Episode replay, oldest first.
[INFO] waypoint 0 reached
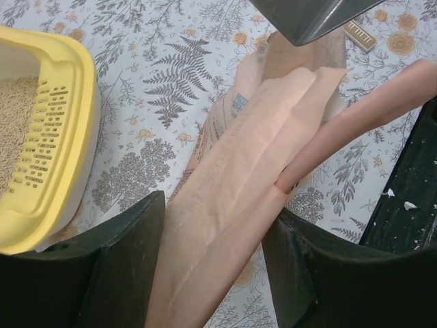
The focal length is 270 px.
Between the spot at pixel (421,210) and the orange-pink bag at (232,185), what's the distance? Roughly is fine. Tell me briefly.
~34 cm
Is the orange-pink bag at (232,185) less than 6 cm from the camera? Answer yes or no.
No
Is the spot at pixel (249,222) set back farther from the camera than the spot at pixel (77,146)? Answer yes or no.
No
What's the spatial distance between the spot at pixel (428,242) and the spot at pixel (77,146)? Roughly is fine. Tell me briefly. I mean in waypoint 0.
roughly 44 cm
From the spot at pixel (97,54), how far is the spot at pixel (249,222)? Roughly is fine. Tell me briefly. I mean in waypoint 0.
They're about 43 cm apart.
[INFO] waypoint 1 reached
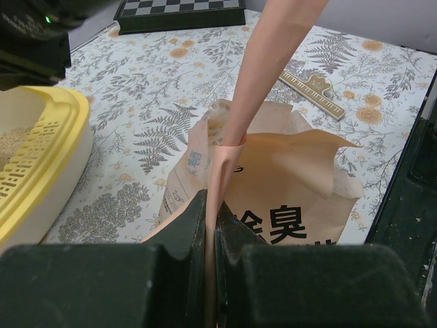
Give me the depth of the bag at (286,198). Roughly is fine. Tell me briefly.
Estimated at 15 cm.
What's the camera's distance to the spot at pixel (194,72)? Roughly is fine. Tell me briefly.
The depth is 54 cm.
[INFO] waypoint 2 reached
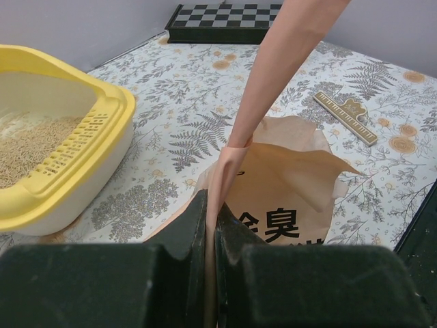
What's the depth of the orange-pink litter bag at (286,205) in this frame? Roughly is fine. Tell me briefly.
About 16 cm from the camera.
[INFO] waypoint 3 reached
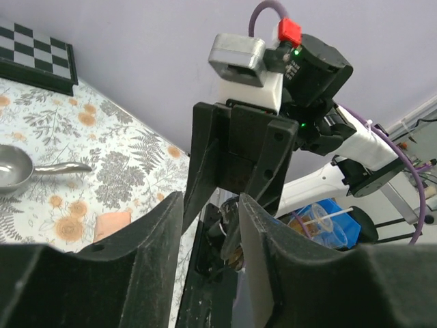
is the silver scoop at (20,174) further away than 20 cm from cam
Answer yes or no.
Yes
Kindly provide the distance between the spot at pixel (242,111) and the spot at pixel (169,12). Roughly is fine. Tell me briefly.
It comes to 51 cm.
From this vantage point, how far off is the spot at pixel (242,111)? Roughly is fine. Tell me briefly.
Roughly 24 cm from the viewpoint.
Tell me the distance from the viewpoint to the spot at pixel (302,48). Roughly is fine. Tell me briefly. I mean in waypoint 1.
Close to 57 cm.
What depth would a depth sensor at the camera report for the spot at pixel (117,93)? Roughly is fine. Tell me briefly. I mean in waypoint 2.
I'd estimate 41 cm.
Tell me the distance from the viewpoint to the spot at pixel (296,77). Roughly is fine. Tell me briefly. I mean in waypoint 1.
Close to 51 cm.
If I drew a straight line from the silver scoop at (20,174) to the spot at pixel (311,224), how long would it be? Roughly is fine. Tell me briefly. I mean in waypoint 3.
Roughly 77 cm.
